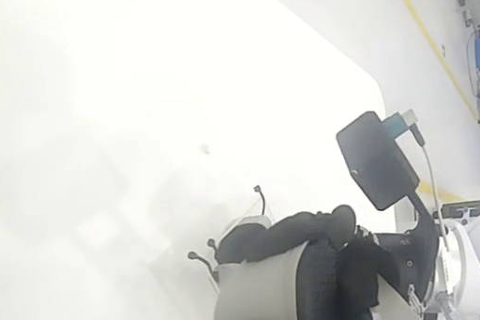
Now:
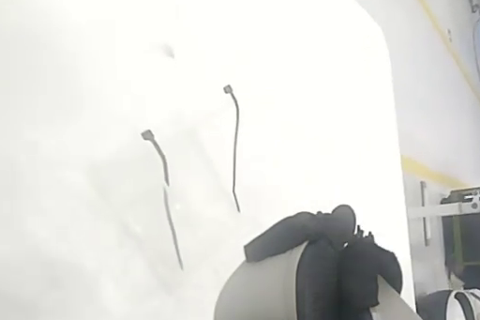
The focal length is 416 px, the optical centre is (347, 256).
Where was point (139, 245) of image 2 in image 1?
[177, 315]
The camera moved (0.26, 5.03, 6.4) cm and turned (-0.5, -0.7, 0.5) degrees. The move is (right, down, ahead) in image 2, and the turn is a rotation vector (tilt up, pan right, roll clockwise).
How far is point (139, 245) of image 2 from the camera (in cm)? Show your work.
In image 1: (177, 315)
Lens distortion: small
With the camera's turn undone = (177, 315) rotated by (0.5, 0.7, -0.5) degrees = (184, 312)
Shift in y = 312 - 245 = 67 px
Pixels from centre = 312 - 256 = 56 px
Depth = (focal length * move down - pixels from centre * move ahead) / shift = (416 * 5.03 - 56 * 6.4) / 67 = (2092.48 - 358.4) / 67 = 1734.08 / 67 = 25.9 cm
